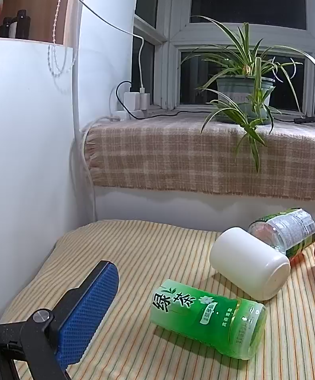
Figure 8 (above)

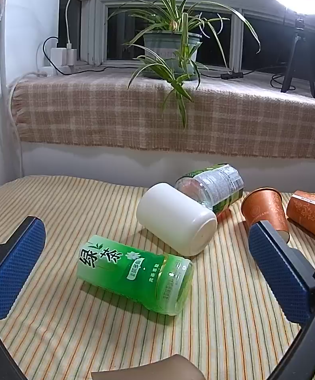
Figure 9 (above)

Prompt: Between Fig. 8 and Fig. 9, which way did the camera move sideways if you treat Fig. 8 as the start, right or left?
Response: right

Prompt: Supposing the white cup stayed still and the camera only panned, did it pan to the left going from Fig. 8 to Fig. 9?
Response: no

